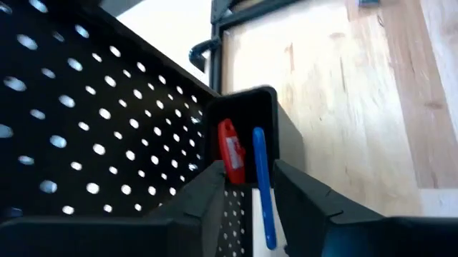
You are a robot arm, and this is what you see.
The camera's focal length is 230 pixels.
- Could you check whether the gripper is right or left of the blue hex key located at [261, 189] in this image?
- Left
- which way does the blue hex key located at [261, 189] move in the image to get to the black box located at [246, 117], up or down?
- Up
